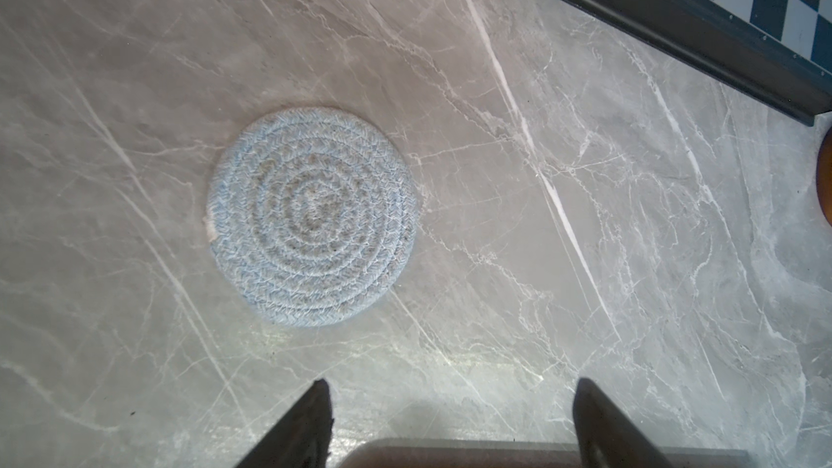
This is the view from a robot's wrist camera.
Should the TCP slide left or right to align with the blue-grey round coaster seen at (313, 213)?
left
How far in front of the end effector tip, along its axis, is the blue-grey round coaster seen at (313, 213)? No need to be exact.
4 inches
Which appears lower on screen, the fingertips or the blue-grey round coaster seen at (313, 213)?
the fingertips
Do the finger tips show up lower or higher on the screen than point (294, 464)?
higher
